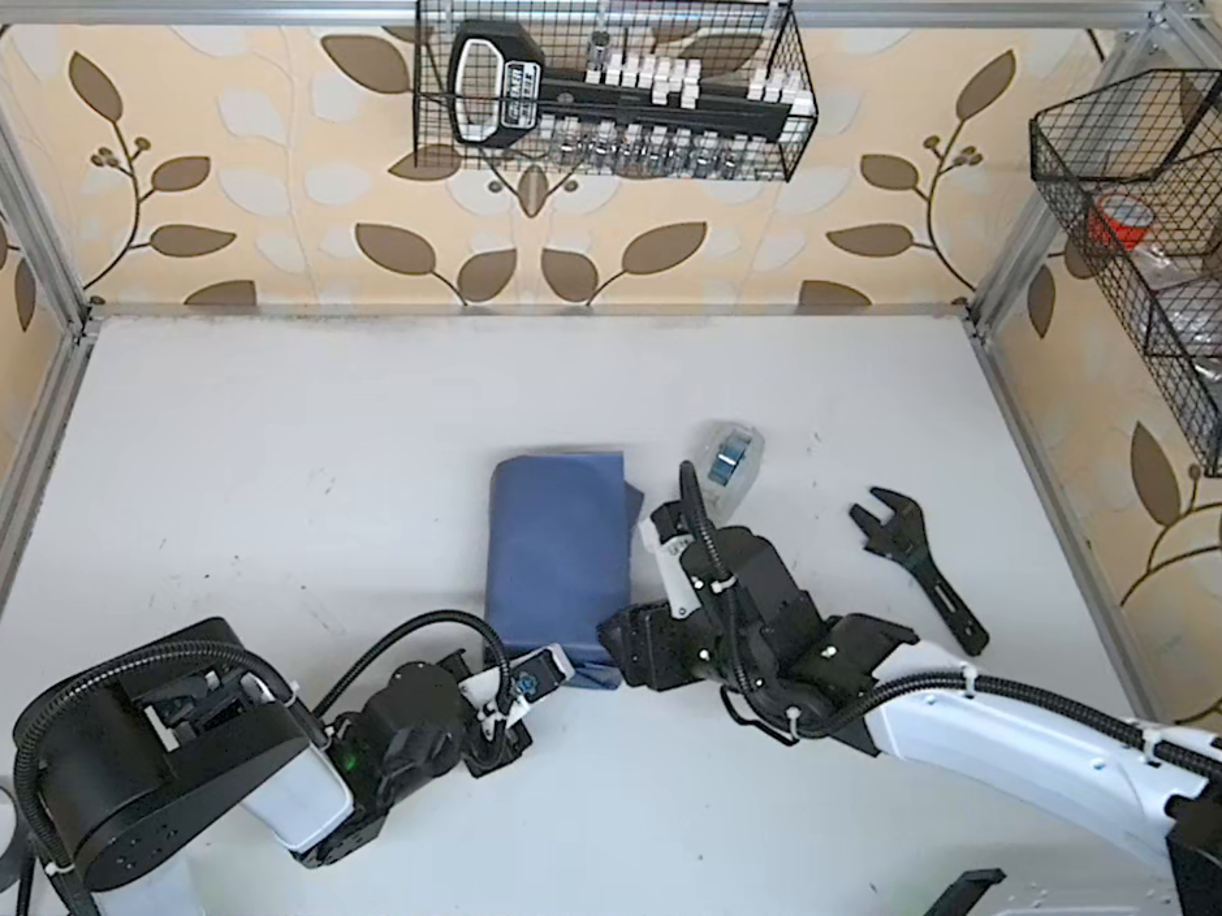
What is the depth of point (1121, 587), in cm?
101.9
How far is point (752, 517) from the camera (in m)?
1.037
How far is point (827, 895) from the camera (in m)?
0.811
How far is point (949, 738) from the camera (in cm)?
55.2
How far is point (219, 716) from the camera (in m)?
0.546
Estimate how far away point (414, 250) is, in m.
1.193
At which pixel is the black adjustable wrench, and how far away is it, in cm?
(899, 538), 100.7 cm
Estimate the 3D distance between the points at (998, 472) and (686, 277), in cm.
42.3
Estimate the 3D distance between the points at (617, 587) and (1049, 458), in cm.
61.3
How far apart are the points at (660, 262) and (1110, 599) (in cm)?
61.9
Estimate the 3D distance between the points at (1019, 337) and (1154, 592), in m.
0.364
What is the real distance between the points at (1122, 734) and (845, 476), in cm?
60.1
